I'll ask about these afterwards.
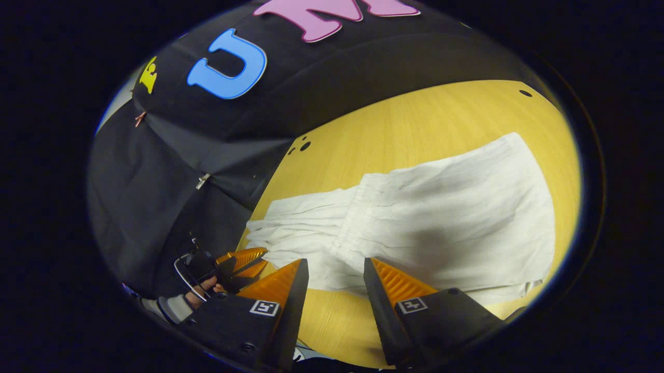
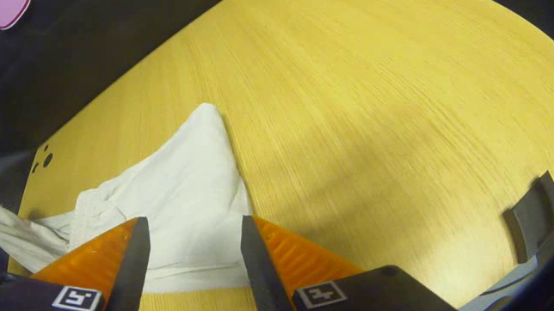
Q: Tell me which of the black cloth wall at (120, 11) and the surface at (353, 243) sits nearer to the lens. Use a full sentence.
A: Of the black cloth wall at (120, 11) and the surface at (353, 243), the one in front from the camera's view is the surface at (353, 243).
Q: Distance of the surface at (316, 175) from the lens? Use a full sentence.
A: In camera coordinates, the surface at (316, 175) has a depth of 11.2 inches.
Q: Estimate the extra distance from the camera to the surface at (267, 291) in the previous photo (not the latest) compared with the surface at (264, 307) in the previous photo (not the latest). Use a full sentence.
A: The surface at (267, 291) in the previous photo (not the latest) is farther from the camera than the surface at (264, 307) in the previous photo (not the latest) by 1.0 inches.
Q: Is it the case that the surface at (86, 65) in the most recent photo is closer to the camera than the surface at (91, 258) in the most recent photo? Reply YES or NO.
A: NO.
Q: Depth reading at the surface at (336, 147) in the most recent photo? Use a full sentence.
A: The camera is separated from the surface at (336, 147) in the most recent photo by 11.4 inches.
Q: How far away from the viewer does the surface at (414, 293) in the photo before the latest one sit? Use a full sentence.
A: As far as I can tell, the surface at (414, 293) in the photo before the latest one is 3.1 inches from the camera.
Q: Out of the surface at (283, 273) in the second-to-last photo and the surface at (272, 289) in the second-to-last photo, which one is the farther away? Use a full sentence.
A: Between the surface at (283, 273) in the second-to-last photo and the surface at (272, 289) in the second-to-last photo, the more distant from the lens is the surface at (283, 273) in the second-to-last photo.
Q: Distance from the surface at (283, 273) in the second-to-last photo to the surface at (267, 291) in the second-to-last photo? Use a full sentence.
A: The surface at (267, 291) in the second-to-last photo and the surface at (283, 273) in the second-to-last photo sit about 1.1 inches from each other.
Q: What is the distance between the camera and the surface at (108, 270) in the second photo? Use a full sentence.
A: The camera is separated from the surface at (108, 270) in the second photo by 3.5 inches.
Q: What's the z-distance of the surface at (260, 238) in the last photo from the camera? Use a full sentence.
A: In camera coordinates, the surface at (260, 238) in the last photo has a depth of 5.3 inches.
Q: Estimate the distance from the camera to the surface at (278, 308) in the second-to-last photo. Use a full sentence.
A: The surface at (278, 308) in the second-to-last photo sits 2.4 inches from the camera.
